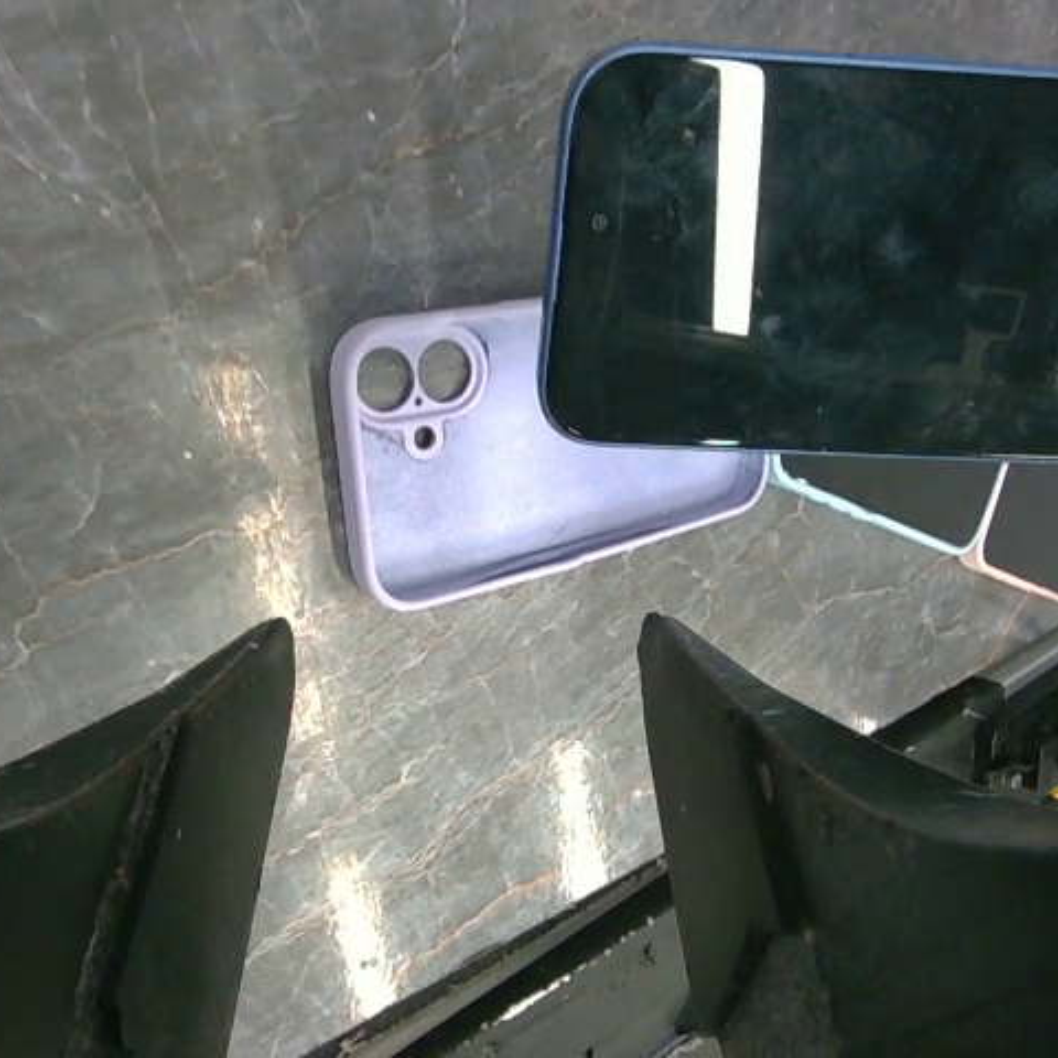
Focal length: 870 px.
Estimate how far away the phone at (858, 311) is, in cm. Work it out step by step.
Physical span ≈ 6.9 cm
Endpoints: (852, 452), (871, 60)
Span in the image = √((871 − 852)² + (452 − 60)²) = 392 px
Depth = focal length × physical span / span in the image = 870 × 6.9 / 392 = 15.3 cm
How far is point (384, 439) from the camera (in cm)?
22.5
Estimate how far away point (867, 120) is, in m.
0.142
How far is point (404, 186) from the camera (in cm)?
21.5
